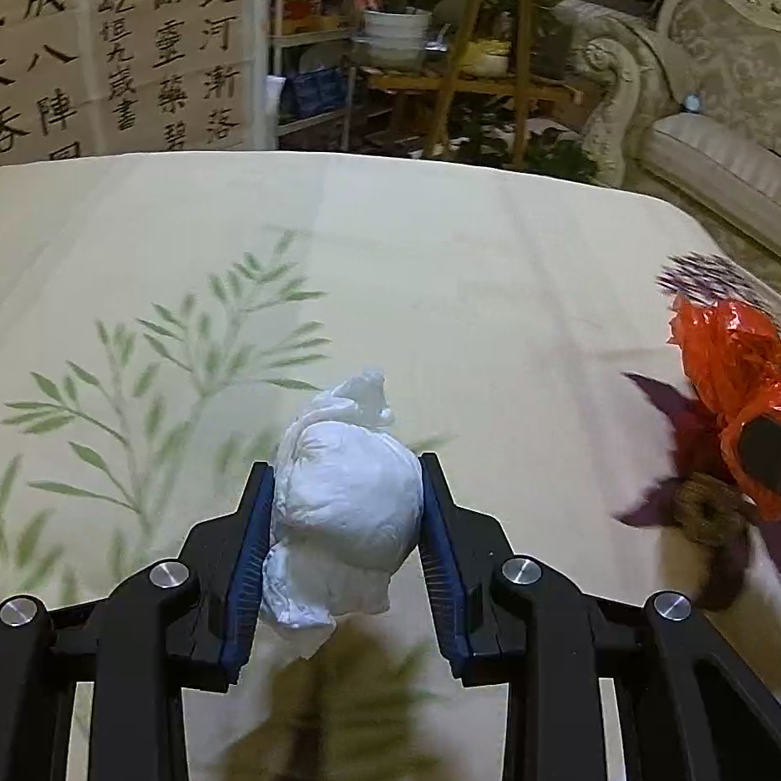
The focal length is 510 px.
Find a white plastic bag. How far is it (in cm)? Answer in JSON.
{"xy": [347, 484], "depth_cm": 9.3}
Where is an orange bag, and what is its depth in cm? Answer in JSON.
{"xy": [733, 352], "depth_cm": 12.2}
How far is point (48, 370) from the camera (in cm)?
19.9
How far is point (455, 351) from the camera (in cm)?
22.4
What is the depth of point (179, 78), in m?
0.801
